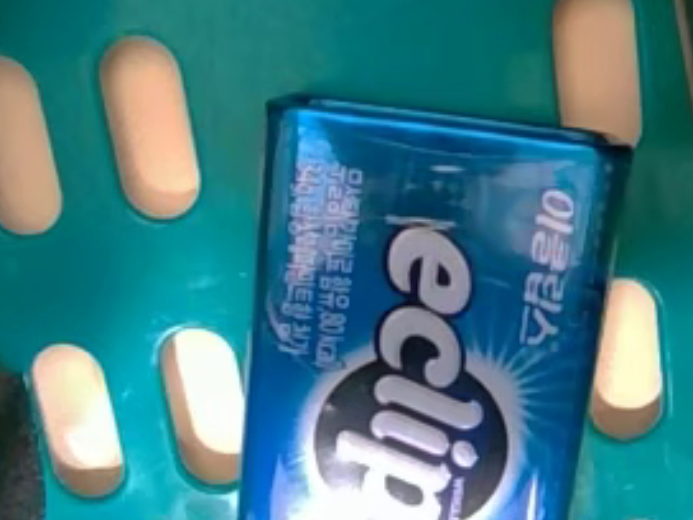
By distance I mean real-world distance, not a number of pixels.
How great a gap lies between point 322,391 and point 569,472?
30 mm

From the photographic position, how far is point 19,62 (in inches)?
5.08

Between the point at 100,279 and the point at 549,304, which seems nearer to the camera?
the point at 549,304

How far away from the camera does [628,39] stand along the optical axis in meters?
0.120

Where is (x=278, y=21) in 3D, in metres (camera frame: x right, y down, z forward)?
(-0.008, -0.029, 0.124)

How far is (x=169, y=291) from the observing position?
0.134 meters

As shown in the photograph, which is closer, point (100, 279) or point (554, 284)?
point (554, 284)

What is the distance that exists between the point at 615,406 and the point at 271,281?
51 mm

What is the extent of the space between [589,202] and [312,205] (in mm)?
30

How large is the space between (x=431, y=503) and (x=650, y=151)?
0.168 ft

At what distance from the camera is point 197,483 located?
14.1 cm

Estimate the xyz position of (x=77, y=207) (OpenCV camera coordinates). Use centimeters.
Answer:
(-3.4, -0.7, 13.3)

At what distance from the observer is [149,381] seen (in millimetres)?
138

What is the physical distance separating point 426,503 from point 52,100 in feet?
0.223

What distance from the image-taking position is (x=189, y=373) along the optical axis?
0.450ft

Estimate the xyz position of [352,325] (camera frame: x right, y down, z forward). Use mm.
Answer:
(1, 7, 112)

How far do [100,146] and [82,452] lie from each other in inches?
1.68

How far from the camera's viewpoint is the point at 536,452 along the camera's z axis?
112 mm

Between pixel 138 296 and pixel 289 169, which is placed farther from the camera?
pixel 138 296

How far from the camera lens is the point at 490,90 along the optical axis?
0.123 metres

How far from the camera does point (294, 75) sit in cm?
12.5
